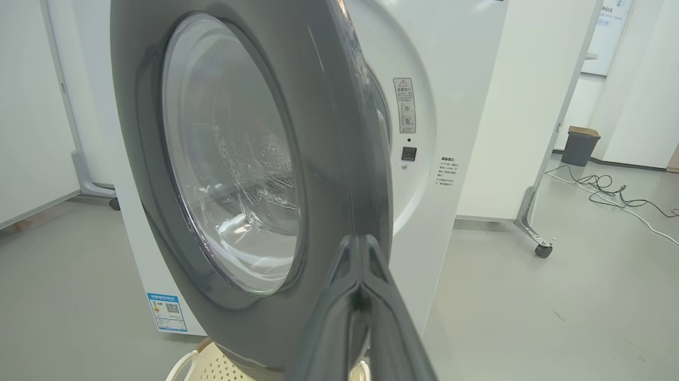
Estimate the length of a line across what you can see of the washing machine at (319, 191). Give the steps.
Physical size ≈ 57.5 cm
Edge pixels: (117, 191), (460, 191)
Apparent size = 460 − 117 = 343 px
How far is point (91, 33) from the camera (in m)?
0.378
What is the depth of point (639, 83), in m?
2.558
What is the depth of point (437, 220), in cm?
49.8
